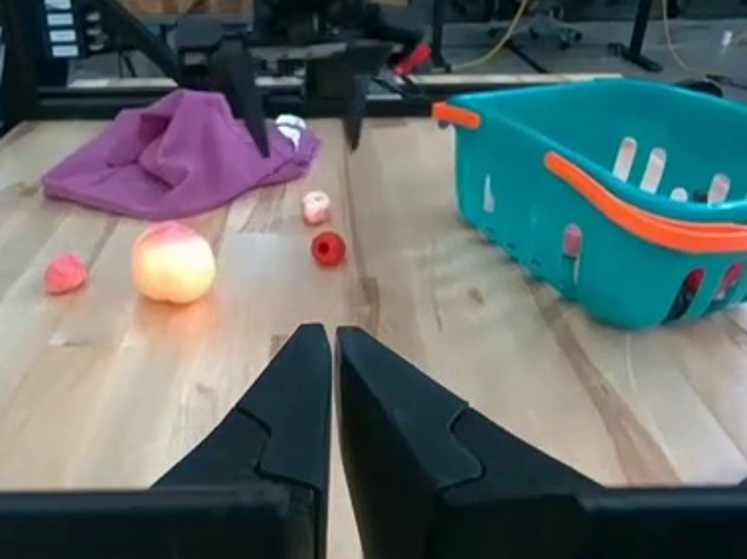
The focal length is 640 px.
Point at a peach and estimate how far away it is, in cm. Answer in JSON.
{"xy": [172, 253], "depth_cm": 39.0}
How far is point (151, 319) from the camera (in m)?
0.40
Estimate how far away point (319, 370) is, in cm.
8.5
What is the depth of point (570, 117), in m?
0.51
